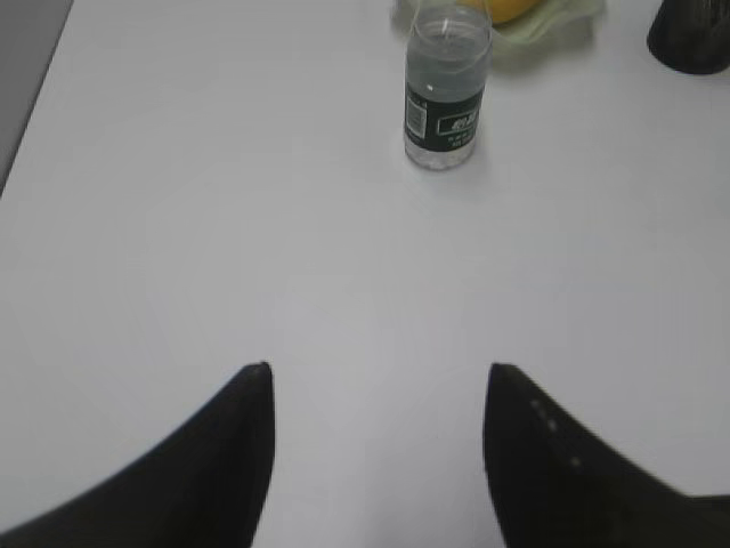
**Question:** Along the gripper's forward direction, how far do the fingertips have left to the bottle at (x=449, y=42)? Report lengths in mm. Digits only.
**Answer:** 292

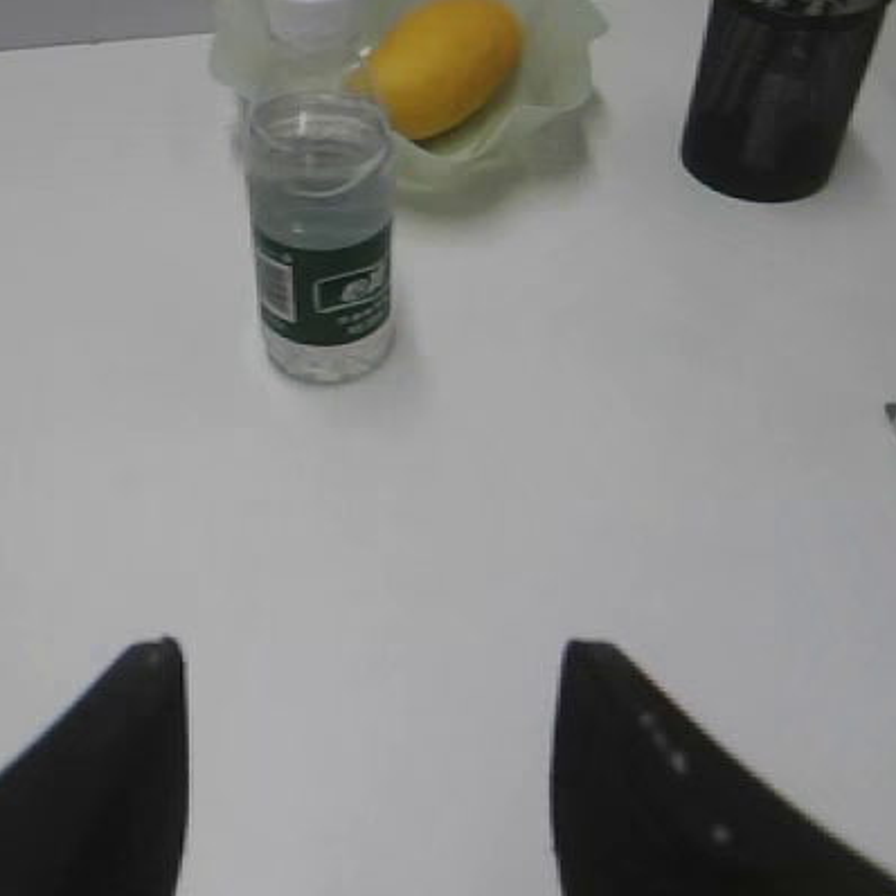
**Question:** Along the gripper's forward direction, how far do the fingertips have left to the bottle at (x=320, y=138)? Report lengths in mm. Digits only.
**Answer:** 317

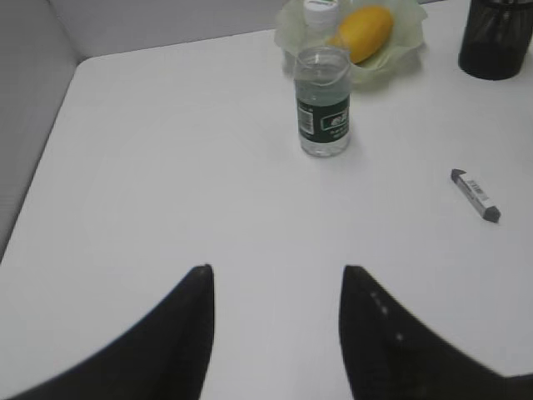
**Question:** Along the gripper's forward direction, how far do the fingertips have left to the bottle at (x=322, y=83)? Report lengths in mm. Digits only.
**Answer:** 315

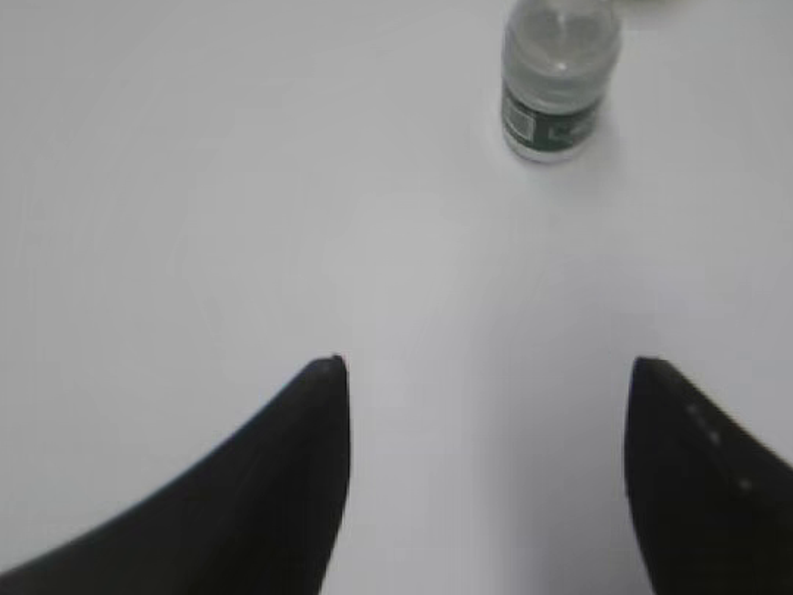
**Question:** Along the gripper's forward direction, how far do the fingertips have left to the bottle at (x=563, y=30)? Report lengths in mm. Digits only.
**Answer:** 239

